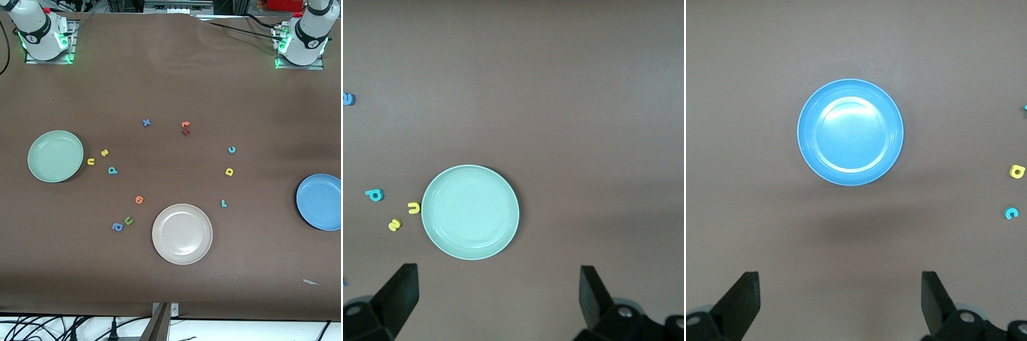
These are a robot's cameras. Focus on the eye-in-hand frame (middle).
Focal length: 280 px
the empty green plate at <470, 212> measured width: 19.9 centimeters
sensor-to-empty green plate at <470, 212> distance: 57.3 centimeters
